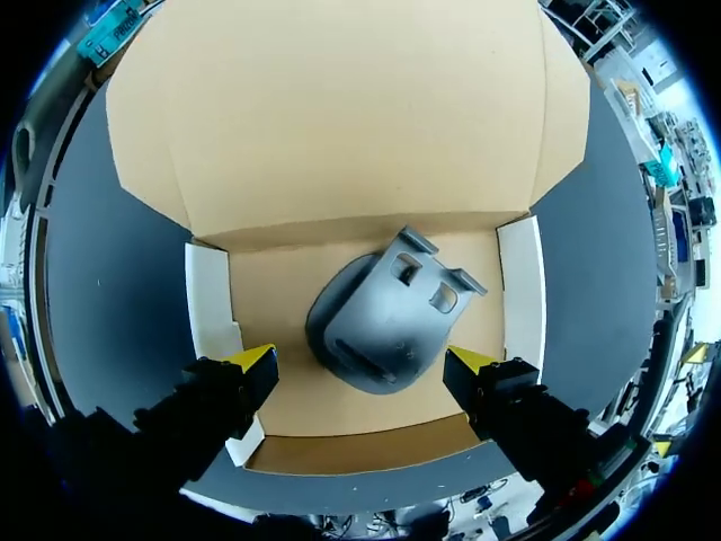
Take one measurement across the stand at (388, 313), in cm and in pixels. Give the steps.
Physical size ≈ 7.5 cm
Edges: (338, 273), (438, 354)
Apparent size = √((438 − 338)² + (354 − 273)²) = 129 px
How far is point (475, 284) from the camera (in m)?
0.117
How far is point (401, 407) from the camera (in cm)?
13.6
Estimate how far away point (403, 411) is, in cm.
13.6
